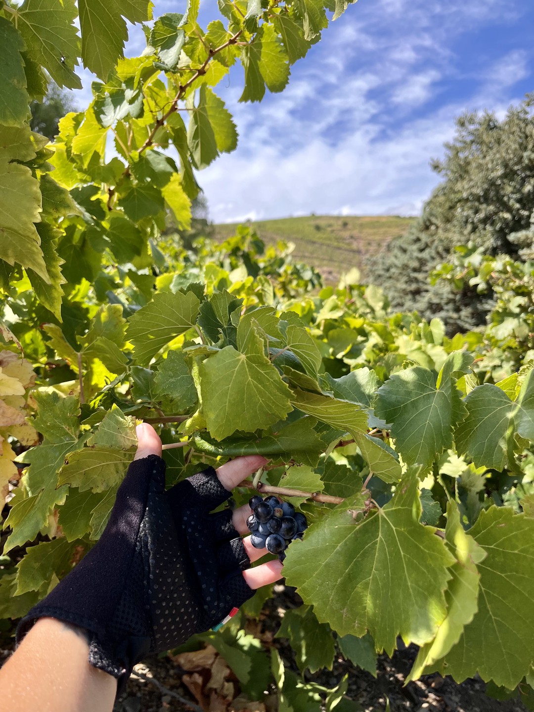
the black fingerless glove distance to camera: 42.0 cm
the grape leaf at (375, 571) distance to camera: 36.4 cm
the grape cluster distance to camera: 41.9 cm
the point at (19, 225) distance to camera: 39.6 cm
